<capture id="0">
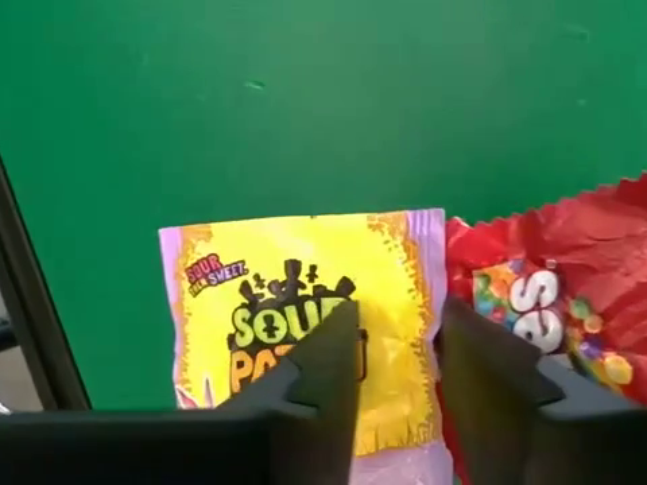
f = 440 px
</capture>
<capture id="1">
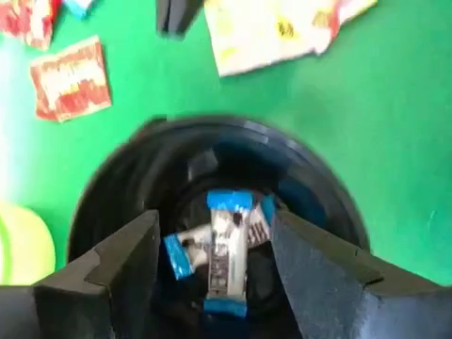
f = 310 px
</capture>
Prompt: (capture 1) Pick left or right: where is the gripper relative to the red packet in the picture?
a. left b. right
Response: b. right

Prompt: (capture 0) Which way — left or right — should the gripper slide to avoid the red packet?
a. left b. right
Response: a. left

